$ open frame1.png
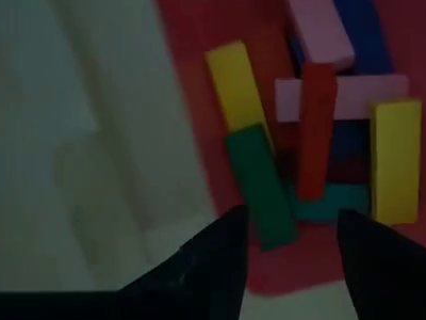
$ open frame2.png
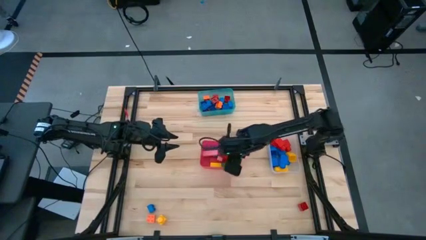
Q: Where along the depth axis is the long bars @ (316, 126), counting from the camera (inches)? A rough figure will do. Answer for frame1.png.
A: The depth is 7 in.
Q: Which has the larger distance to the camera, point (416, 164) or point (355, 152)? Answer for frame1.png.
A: Point (355, 152) is deeper.
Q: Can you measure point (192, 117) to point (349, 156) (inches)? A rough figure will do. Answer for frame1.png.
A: I'd say 4 in.
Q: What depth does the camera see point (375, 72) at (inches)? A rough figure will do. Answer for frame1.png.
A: 7 in.
